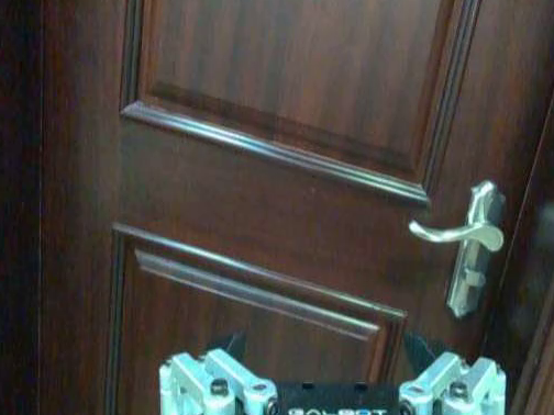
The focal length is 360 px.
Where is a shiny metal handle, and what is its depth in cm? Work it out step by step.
Location: (483, 233)
Edges: (409, 224), (502, 239)
Size in pixels = sqrt((502 - 409)^2 + (239 - 224)^2) = 94 px
Actual size ≈ 11.3 cm
Distance from the camera = focal length * actual size / size in pixels = 360 * 11.3 / 94 = 43.3 cm
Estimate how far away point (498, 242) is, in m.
0.437
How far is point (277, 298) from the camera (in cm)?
52.2
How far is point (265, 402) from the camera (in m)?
0.128
